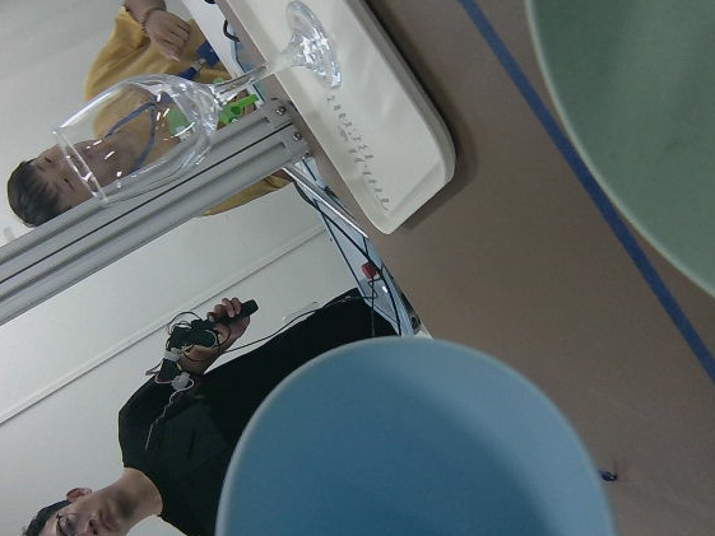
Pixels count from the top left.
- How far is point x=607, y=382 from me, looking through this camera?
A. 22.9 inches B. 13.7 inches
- B
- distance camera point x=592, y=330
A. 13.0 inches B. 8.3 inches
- A
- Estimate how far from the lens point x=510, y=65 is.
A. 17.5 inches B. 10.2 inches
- B
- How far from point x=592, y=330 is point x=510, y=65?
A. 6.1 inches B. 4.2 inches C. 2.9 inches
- A
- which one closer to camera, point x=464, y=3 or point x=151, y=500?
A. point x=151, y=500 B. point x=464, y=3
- B
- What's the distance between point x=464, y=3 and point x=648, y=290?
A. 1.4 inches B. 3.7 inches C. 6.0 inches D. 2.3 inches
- C
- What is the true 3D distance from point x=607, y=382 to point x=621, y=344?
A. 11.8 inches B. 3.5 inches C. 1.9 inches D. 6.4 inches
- C
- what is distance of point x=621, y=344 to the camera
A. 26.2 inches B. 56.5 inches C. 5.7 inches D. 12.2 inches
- D
